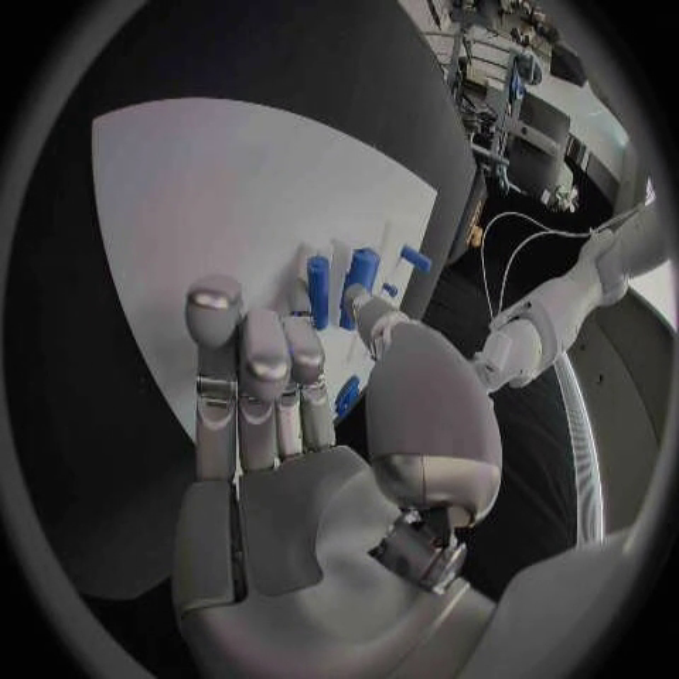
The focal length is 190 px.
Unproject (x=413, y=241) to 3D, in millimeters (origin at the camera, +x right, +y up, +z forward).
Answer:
(121, 117, 258)

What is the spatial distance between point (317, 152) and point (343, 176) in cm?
2.7

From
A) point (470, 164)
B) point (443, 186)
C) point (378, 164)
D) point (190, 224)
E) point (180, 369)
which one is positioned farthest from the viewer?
point (470, 164)

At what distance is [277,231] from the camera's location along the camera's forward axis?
0.105m

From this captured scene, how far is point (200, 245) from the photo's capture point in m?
0.076

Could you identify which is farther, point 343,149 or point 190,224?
point 343,149

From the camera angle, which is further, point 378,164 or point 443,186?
point 443,186

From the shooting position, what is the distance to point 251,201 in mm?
85

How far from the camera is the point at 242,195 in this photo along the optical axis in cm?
8.0

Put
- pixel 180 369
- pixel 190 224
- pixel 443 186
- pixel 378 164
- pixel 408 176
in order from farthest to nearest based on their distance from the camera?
pixel 443 186
pixel 408 176
pixel 378 164
pixel 180 369
pixel 190 224

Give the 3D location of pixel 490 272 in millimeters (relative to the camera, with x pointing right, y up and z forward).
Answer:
(2248, 763, 2130)

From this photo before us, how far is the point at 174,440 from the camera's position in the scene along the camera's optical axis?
0.112m

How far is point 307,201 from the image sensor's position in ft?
0.356

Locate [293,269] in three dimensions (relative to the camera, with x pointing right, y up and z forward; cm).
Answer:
(-2.8, 3.8, 12.7)

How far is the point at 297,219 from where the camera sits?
111 millimetres

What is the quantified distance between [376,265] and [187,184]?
0.440ft

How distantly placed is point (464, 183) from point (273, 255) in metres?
0.534

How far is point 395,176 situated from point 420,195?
8.3 cm

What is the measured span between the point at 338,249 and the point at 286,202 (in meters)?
0.060

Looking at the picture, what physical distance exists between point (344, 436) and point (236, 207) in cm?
51.4

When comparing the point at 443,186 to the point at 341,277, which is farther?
the point at 443,186

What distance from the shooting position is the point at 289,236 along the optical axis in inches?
4.43

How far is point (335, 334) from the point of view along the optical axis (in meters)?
0.213
